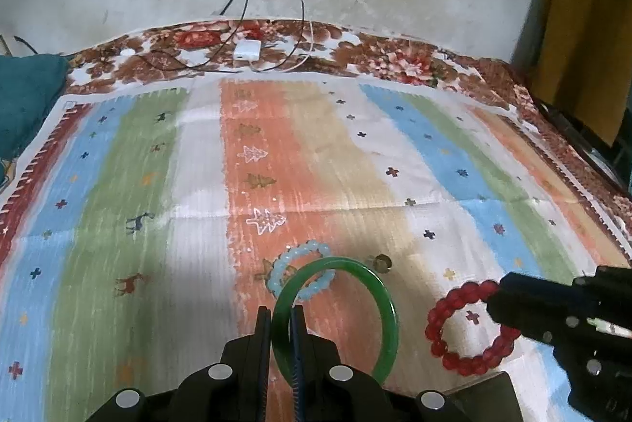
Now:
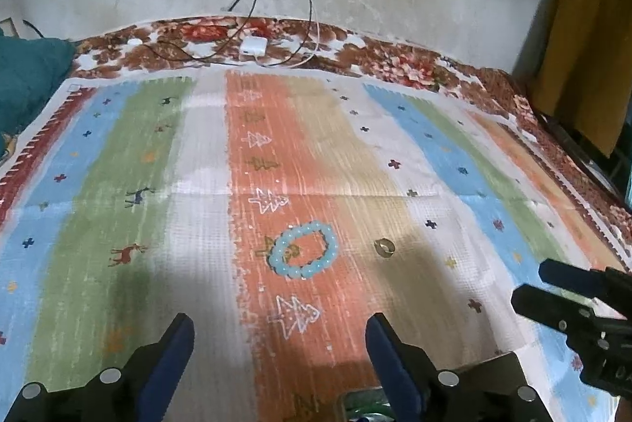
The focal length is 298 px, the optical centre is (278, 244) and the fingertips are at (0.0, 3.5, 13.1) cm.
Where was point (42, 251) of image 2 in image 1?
[49, 282]
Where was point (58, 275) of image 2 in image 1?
[66, 307]
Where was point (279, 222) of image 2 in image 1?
[277, 243]
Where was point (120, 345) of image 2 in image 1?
[130, 378]
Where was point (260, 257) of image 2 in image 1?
[259, 280]
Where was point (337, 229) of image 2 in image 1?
[335, 247]
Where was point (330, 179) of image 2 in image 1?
[327, 194]
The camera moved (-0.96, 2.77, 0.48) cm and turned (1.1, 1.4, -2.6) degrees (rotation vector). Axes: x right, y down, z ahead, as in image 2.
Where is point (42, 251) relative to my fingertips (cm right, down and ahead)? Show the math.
In image 1: (49, 282)
Lens distortion: too large to triangulate
Depth by eye ≈ 23.4 cm
Right of the camera ≈ -24.3 cm
Down from the camera ≈ 0.8 cm
Offset = (right, down, depth) − fingertips = (-24.3, 0.8, 23.4) − (0.0, 3.5, 13.1) = (-24.3, -2.7, 10.3) cm
Would closing now pinch that exact spot? no
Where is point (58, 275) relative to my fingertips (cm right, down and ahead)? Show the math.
In image 1: (66, 307)
Lens distortion: too large to triangulate
Depth by eye ≈ 22.2 cm
Right of the camera ≈ -20.7 cm
Down from the camera ≈ 2.9 cm
Offset = (right, down, depth) − fingertips = (-20.7, 2.9, 22.2) − (0.0, 3.5, 13.1) = (-20.7, -0.6, 9.1) cm
Would closing now pinch that exact spot? no
